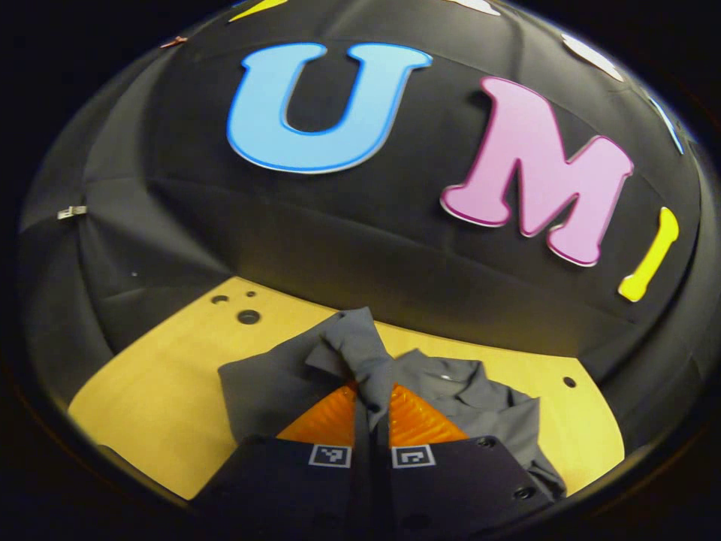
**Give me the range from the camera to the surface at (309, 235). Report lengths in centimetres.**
approx. 43.6 cm

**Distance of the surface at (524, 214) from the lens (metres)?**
approx. 0.318 m

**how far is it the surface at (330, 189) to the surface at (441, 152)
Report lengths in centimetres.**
approx. 18.9 cm

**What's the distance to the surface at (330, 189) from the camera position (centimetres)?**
approx. 37.4 cm

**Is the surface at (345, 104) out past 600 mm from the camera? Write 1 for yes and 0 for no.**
0

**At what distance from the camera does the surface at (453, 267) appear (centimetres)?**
approx. 41.0 cm

